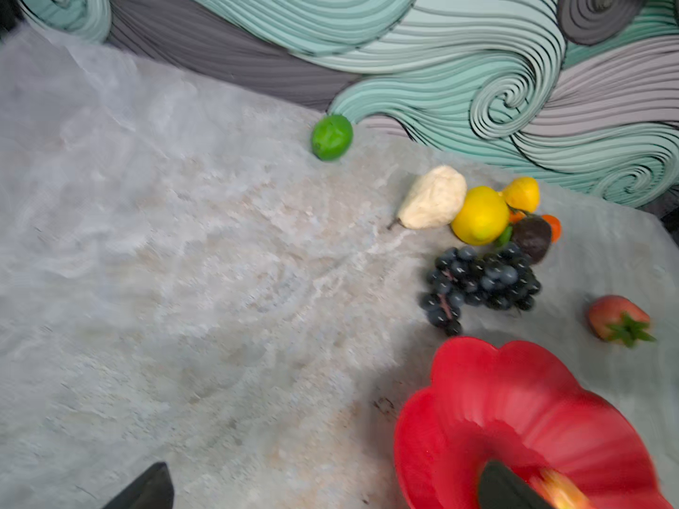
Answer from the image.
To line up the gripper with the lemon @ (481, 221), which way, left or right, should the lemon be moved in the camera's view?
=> Left
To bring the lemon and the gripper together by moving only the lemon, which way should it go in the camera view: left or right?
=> Left
